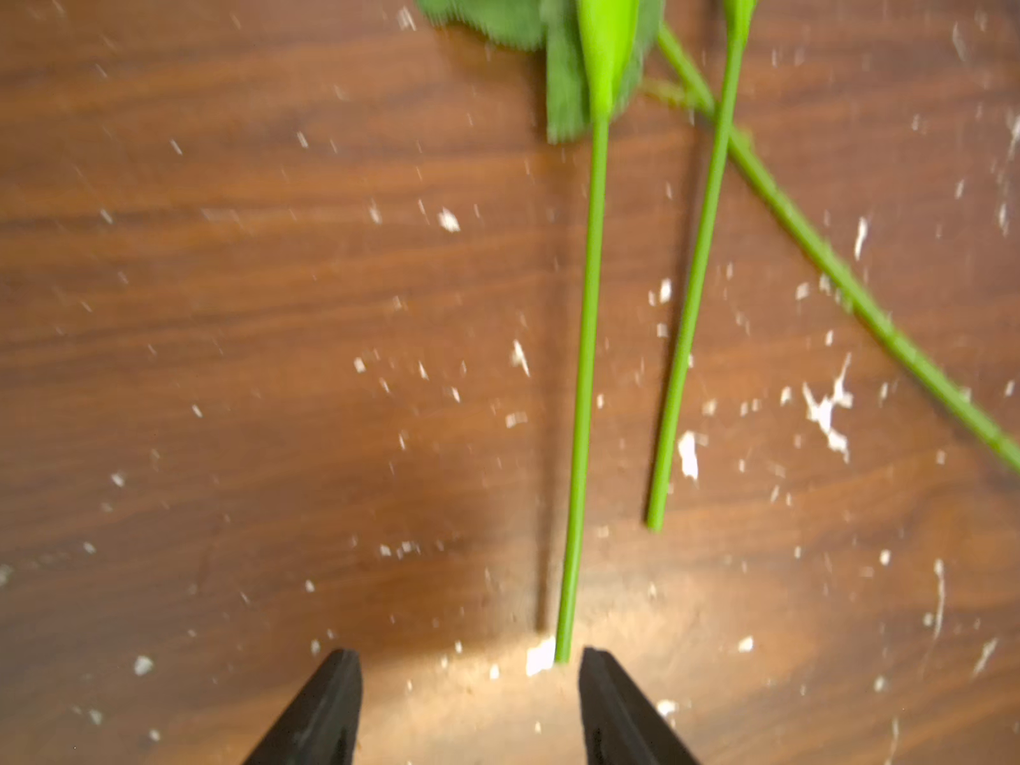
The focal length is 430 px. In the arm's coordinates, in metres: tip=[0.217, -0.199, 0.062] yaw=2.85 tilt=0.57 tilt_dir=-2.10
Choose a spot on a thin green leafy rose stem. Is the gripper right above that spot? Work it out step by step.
Thin green leafy rose stem: pixel (572, 561)
Going straight down, the gripper lands at: (444, 591)
Gap right in the picture ≈ 0.041 m
Gap up in the picture ≈ 0.009 m
Picture right, in the arm's axes = (cos(yaw), sin(yaw)) = (cos(2.85), sin(2.85)) = (-0.958, 0.287)
Picture up, in the arm's axes = (-sin(yaw), cos(yaw)) = (-0.287, -0.958)
Move = gap right × picture right + gap up × picture up = 0.041 × (-0.958, 0.287) + 0.009 × (-0.287, -0.958) = (-0.042, 0.003) m
New position = tip + move = (0.217, -0.199) + (-0.042, 0.003) = (0.175, -0.196) m
Distance to move = √((-0.042)² + 0.003²) = 0.042 m
Lined up (within 0.02 m)? 0.042 ≥ 0.02, so no
